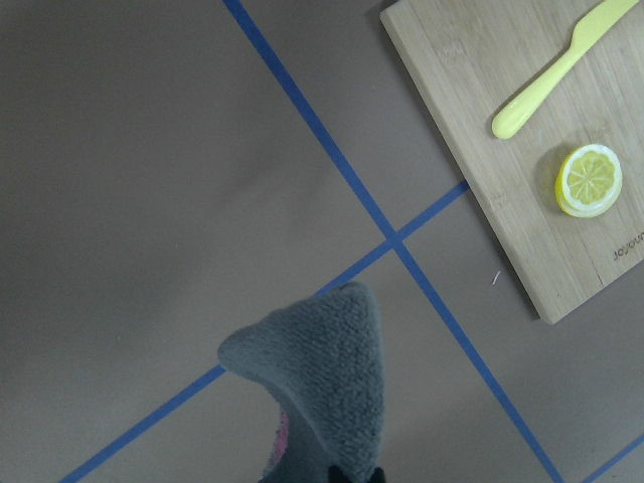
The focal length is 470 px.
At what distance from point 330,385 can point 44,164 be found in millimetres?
300

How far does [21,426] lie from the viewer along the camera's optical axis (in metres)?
0.38

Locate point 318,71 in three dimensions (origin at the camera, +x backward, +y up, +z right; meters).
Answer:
(-0.364, 0.134, -0.003)

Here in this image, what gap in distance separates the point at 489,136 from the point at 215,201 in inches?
9.13

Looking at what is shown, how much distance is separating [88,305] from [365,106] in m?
0.27

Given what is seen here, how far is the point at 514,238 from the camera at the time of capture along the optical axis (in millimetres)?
421

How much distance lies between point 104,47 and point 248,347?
0.27m

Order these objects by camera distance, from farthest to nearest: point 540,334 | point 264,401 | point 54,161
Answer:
point 540,334, point 264,401, point 54,161

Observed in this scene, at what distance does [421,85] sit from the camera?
1.230 ft

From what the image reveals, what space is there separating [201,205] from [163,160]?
0.04 meters

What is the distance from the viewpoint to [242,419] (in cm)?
42.3

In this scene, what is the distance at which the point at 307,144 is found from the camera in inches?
14.78

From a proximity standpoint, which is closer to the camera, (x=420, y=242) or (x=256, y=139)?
(x=256, y=139)

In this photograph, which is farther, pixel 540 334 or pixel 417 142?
pixel 540 334

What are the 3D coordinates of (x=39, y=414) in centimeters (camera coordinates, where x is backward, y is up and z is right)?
(-38.3, -14.0, -23.2)

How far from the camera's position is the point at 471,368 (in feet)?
1.52

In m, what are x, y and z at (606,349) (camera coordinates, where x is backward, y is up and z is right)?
(-0.494, -0.112, 0.300)

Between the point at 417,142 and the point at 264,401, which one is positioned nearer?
the point at 417,142

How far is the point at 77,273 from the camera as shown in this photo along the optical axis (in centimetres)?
36.2

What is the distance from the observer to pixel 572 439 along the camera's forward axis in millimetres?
515

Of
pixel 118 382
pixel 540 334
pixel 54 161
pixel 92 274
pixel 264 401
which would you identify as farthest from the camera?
pixel 540 334

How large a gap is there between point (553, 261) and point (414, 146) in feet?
0.57

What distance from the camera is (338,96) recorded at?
37.1 cm
